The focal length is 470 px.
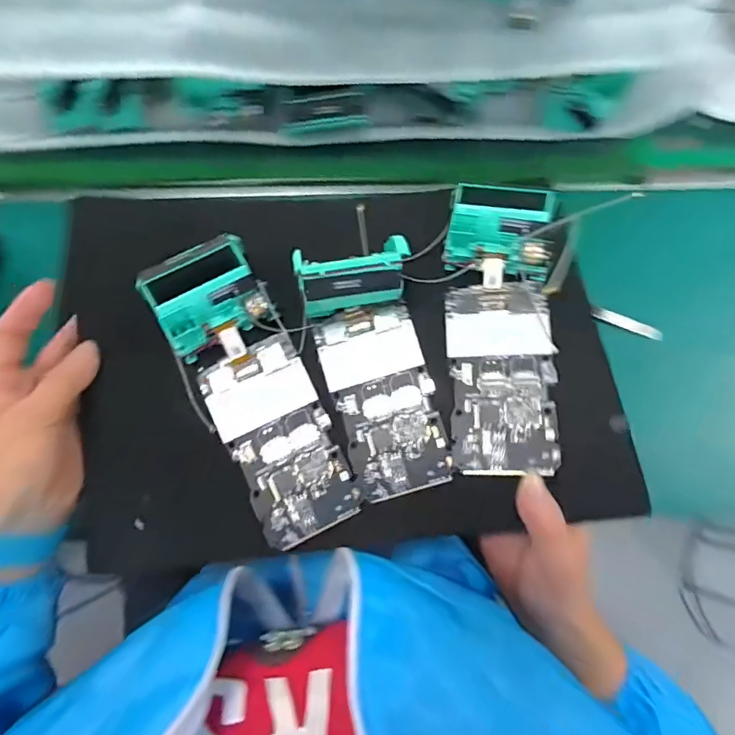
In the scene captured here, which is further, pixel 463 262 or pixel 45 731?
pixel 463 262

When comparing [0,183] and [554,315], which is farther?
[0,183]

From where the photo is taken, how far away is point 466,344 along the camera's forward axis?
318mm

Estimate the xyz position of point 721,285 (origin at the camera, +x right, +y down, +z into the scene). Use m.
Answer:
(0.827, -0.193, 1.089)

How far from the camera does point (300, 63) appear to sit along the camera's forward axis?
405 mm

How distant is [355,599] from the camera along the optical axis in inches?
9.12

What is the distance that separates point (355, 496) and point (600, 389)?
170 millimetres

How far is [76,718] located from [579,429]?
31.2 centimetres

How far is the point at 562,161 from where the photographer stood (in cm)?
45.8

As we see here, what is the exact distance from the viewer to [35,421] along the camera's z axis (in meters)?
0.264

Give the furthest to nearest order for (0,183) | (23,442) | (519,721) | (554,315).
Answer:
(0,183)
(554,315)
(23,442)
(519,721)

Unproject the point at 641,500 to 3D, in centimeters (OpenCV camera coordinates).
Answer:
(15.8, 7.7, 26.8)

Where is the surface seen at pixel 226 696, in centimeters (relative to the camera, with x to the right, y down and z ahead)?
(-7.1, 16.7, 23.6)

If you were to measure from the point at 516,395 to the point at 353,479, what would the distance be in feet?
0.391

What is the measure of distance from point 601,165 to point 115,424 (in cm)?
47.4

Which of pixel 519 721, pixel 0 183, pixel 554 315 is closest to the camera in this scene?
pixel 519 721

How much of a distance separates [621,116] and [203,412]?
43.5 cm

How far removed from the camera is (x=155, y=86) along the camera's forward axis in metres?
0.384

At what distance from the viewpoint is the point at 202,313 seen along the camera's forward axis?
0.944 ft

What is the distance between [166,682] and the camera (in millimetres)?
229

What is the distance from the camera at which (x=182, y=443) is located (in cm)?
31.4

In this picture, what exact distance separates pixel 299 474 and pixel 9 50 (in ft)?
1.323

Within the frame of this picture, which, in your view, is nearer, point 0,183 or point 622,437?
point 622,437
